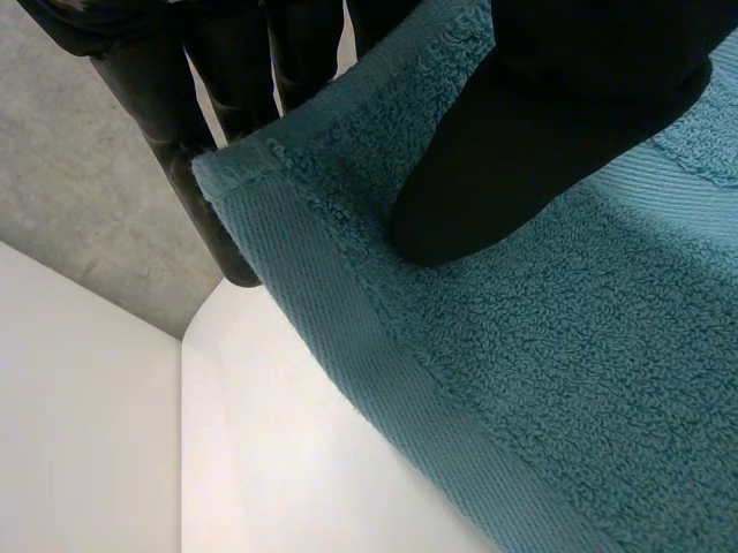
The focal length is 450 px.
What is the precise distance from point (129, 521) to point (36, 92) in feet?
1.464

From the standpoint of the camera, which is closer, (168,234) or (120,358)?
(120,358)

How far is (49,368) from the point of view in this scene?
38.0 cm

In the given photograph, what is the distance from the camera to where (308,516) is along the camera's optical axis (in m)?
0.233

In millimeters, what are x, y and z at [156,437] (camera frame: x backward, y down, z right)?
(-397, 139, -189)

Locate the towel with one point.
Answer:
(577, 381)

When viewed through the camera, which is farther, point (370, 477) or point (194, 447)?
point (194, 447)

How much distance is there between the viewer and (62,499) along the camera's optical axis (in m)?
0.286

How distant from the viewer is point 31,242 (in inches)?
20.47

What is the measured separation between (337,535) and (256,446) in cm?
11.7

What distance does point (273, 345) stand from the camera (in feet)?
1.272

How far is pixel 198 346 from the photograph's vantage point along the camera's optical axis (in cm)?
52.6

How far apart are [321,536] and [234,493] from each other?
102mm

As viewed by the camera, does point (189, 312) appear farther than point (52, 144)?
Yes

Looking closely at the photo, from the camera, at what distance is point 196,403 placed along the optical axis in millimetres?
431

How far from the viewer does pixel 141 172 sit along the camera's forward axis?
0.537 meters

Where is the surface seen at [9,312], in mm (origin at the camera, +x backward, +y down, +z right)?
(-405, 29, -326)

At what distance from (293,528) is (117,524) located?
0.470 ft
